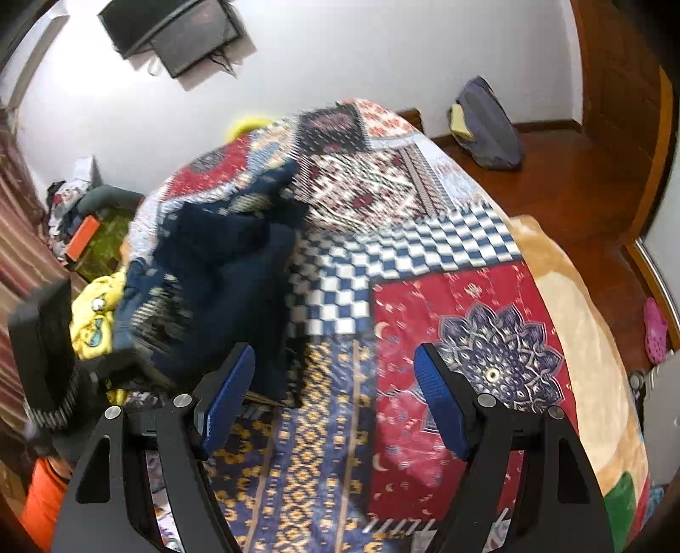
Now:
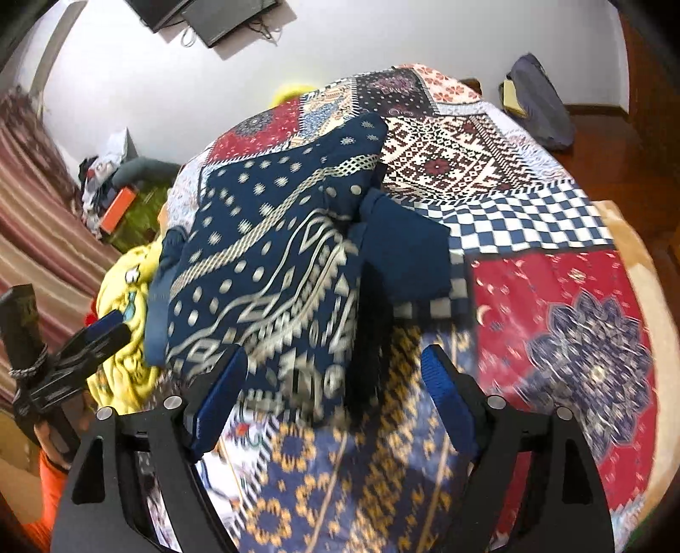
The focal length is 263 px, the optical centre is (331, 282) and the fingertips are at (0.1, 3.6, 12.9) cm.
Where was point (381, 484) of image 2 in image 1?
[302, 472]
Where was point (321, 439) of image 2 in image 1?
[254, 437]
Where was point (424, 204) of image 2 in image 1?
[343, 237]
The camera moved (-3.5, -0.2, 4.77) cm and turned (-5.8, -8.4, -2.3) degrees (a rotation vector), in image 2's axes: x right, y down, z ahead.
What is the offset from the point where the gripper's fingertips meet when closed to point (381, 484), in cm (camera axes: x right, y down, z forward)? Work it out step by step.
Same point in image 1: (302, 472)
Lens distortion: too large to triangulate
Depth ≈ 12.9 cm
Right of the camera ≈ 3.2 cm
Down from the camera ≈ 12.9 cm
Offset = (right, down, depth) − fingertips = (3.2, 12.9, 12.9) − (0.1, 3.6, 12.9) = (3.1, 9.3, 0.0) cm
Would the fingertips close on that exact spot? no
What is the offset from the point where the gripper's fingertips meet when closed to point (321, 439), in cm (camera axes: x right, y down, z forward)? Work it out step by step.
Same point in image 1: (254, 437)
Lens distortion: too large to triangulate
Depth ≈ 16.6 cm
Right of the camera ≈ -0.7 cm
Down from the camera ≈ 11.4 cm
Offset = (right, down, depth) − fingertips = (-0.7, 11.4, 16.6) − (0.1, 3.6, 12.9) = (-0.8, 7.8, 3.7) cm
Would the fingertips close on that exact spot? no
